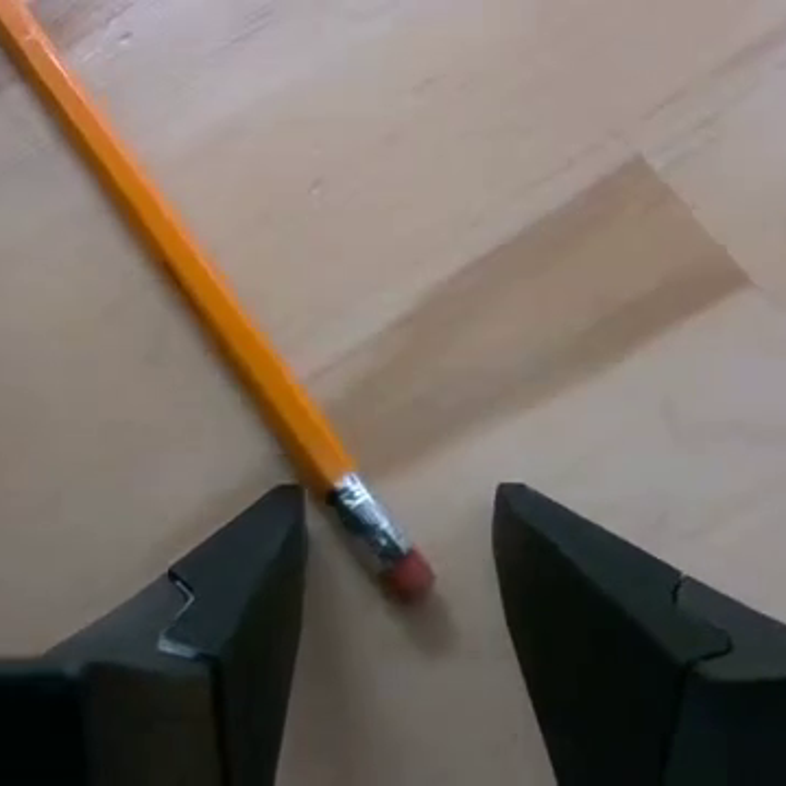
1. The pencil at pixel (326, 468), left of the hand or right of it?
left
